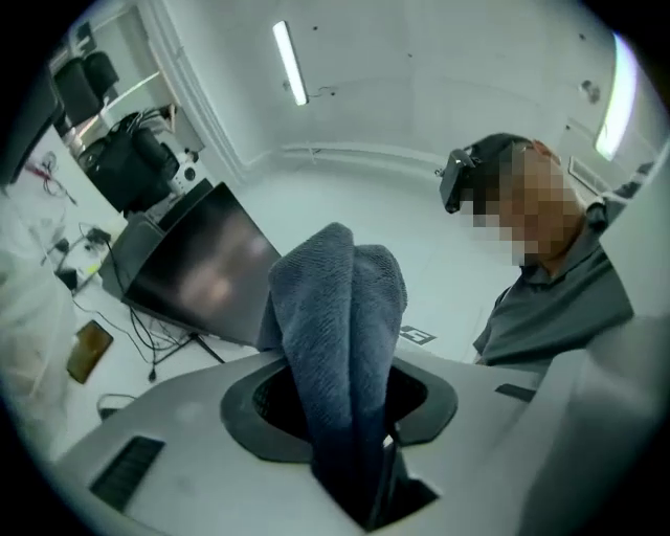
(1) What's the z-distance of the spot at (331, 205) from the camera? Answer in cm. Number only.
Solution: 164.8
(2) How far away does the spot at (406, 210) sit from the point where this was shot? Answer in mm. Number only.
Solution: 1344
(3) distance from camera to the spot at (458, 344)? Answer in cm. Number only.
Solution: 71.0
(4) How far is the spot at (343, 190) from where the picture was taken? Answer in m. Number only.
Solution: 1.730
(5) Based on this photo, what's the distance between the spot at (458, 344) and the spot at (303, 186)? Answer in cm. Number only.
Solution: 231.7
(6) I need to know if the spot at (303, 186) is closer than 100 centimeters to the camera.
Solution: no
